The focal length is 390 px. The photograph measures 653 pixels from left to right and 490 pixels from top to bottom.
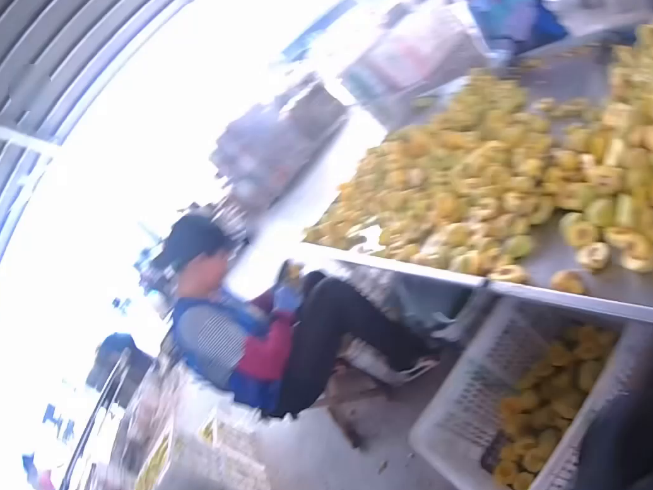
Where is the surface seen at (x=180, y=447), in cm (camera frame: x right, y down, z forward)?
(-69.3, 85.1, 145.7)

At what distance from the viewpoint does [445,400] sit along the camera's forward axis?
2.668 feet

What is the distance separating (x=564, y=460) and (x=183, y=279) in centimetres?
108.4

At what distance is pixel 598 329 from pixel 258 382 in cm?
98.4

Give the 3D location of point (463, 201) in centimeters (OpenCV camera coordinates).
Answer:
(34.5, -11.2, 93.9)

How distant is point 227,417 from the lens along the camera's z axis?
2.385 metres

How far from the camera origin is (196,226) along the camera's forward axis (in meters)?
1.054

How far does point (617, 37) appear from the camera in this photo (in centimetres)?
91.5

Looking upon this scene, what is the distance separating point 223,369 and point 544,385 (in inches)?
35.57

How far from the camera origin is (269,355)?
3.723 ft

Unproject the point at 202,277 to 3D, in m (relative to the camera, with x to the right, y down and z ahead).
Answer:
(-0.372, 0.091, 1.117)

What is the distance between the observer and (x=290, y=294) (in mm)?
1325

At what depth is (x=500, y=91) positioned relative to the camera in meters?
1.266

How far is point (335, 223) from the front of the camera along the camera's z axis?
1.574 m

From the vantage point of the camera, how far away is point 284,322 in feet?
4.079

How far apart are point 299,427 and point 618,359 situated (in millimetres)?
1497
